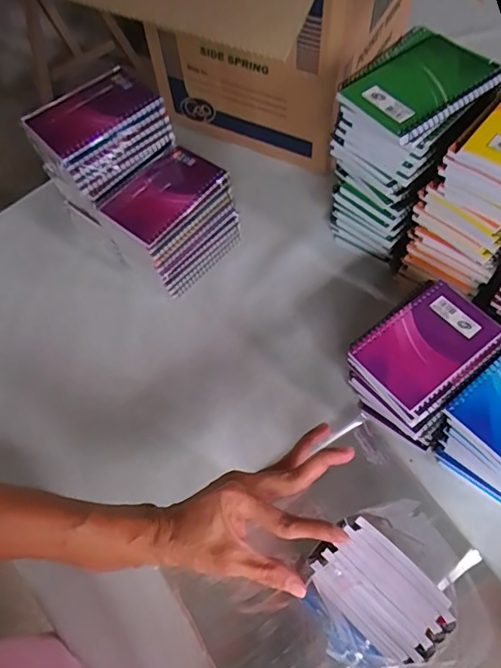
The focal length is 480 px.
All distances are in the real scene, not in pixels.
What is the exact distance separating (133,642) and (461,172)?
1.706 feet

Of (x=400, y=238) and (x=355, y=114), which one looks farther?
(x=400, y=238)

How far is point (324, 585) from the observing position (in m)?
0.33

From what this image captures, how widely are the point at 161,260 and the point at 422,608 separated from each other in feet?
1.39

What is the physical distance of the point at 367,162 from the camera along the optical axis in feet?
1.72

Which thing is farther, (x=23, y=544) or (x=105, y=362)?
(x=105, y=362)

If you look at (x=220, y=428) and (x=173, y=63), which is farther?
(x=173, y=63)

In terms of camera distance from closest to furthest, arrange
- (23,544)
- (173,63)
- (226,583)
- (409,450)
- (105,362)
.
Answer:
1. (23,544)
2. (226,583)
3. (409,450)
4. (105,362)
5. (173,63)

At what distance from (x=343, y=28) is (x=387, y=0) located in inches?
7.61

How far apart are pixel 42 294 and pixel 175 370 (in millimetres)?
234

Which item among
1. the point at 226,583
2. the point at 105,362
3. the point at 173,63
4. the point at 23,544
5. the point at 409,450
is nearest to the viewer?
the point at 23,544

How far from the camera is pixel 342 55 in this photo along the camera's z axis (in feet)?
1.94

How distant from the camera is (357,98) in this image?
0.46 metres

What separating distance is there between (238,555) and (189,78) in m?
0.65

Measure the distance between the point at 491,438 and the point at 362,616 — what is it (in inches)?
7.66

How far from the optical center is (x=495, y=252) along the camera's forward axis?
1.550 feet

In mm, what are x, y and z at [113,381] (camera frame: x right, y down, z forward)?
(-160, 56, 562)

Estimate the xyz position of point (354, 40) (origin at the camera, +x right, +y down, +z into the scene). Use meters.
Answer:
(0.126, -0.354, 0.592)

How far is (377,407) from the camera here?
0.48m

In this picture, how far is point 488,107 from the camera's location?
1.474 feet

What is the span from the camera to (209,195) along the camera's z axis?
1.859 ft

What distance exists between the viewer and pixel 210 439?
1.741ft

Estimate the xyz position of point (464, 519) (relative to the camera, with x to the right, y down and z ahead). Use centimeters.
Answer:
(21.2, 18.3, 46.8)
